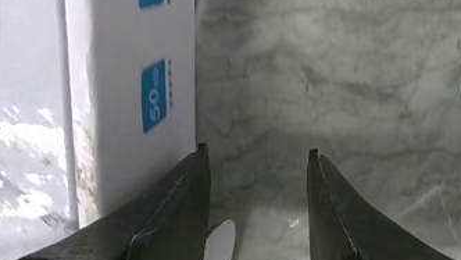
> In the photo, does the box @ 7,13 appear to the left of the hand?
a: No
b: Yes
b
